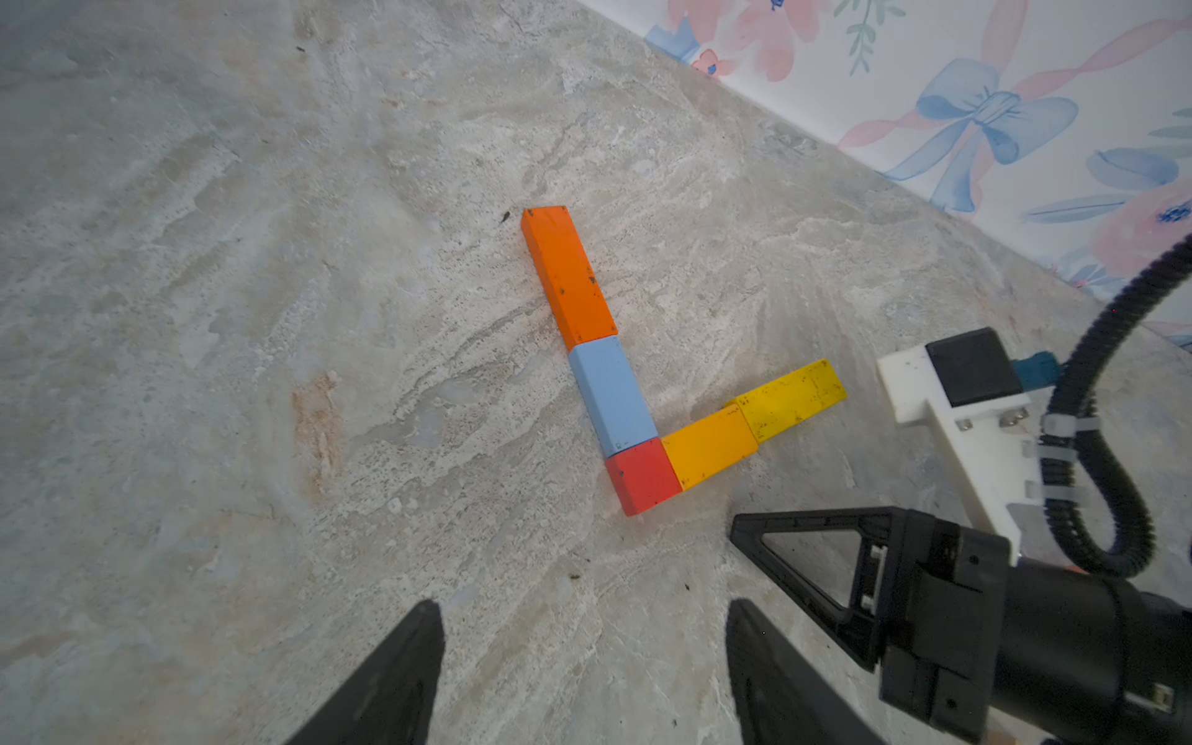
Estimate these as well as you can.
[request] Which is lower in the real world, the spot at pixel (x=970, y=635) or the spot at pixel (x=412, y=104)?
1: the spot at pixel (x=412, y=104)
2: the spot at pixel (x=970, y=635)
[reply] 1
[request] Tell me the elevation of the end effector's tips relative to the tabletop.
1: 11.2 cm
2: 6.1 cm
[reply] 1
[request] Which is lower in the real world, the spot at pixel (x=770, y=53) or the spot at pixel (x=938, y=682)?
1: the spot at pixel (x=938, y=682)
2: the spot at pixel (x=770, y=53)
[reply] 2
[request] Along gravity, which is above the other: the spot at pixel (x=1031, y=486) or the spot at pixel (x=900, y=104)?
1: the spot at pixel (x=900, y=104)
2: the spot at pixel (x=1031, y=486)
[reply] 2
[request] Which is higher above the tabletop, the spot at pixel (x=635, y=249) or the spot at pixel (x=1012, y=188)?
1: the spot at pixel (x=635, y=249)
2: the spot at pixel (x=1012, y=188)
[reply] 2
